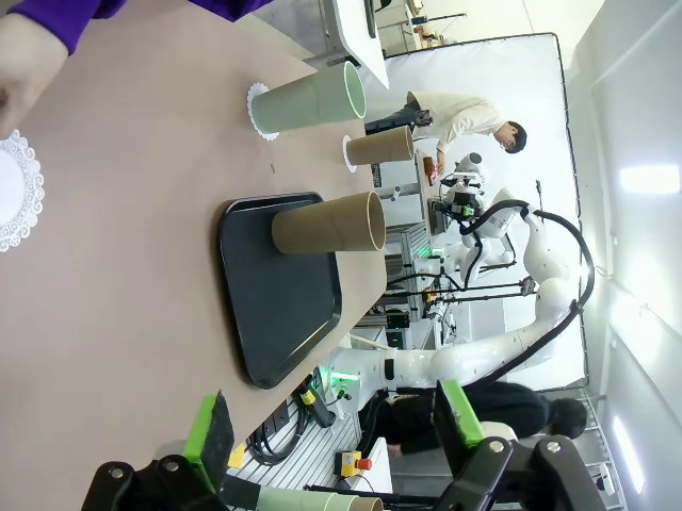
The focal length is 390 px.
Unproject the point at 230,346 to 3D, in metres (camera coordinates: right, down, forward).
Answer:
(-0.136, 0.109, 0.464)

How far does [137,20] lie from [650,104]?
333.9 cm

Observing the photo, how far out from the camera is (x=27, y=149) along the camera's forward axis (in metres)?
0.229

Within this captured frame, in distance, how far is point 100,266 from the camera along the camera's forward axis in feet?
0.984

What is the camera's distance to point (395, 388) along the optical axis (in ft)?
3.306

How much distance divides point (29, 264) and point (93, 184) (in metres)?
0.098

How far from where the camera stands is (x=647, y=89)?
6.929 feet

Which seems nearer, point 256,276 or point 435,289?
point 256,276

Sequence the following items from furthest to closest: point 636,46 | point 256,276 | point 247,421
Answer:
1. point 636,46
2. point 256,276
3. point 247,421

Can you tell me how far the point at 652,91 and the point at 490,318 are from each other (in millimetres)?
2237

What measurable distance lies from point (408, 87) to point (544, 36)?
1381mm

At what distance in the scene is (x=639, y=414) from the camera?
8.357ft

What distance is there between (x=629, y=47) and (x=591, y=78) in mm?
868

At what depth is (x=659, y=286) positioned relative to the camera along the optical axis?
7.785 ft

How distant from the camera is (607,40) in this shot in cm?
250.7

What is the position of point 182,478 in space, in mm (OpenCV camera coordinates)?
(-41, 58, 85)

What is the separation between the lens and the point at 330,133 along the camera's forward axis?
845mm

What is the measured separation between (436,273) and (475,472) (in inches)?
97.13

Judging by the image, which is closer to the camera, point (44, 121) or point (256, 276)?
point (44, 121)

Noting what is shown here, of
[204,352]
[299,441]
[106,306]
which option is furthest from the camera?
[299,441]

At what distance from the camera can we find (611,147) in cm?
297.8

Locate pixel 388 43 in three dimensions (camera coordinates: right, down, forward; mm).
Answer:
(511, -2258, 3569)

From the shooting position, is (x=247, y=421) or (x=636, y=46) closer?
(x=247, y=421)
